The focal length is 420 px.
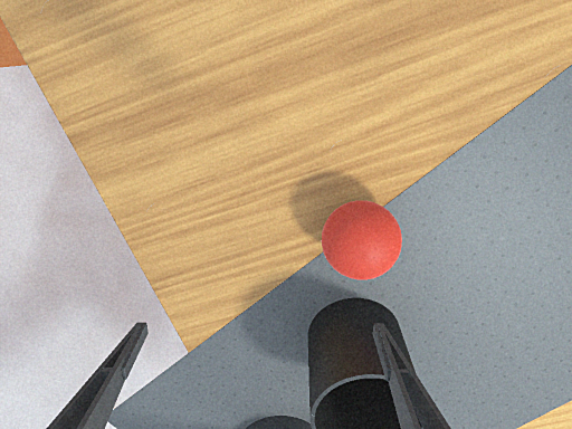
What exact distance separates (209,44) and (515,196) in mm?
247

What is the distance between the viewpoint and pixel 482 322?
357 millimetres

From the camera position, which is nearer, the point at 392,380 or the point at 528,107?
the point at 392,380

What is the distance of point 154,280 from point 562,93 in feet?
1.10

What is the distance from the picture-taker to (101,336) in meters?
0.77

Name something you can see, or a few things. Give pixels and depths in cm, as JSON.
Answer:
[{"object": "ball", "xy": [361, 239], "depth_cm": 27.0}, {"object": "mug", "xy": [351, 359], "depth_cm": 28.7}]

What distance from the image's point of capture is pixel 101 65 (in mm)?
285

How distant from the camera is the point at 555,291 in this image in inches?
13.49

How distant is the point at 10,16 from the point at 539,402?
1.750 ft

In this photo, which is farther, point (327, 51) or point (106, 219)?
point (106, 219)

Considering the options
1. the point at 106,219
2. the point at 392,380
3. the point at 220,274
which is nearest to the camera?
the point at 392,380

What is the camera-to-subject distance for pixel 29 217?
0.69m

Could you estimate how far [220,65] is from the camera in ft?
0.93

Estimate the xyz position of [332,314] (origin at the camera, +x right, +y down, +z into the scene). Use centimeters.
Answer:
(3.8, 8.2, 34.0)

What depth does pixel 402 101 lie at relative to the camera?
0.29m

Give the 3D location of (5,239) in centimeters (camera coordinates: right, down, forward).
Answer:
(-42.6, 3.8, 63.0)

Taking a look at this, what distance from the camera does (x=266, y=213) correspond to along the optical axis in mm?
324

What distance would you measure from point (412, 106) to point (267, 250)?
15.5 cm
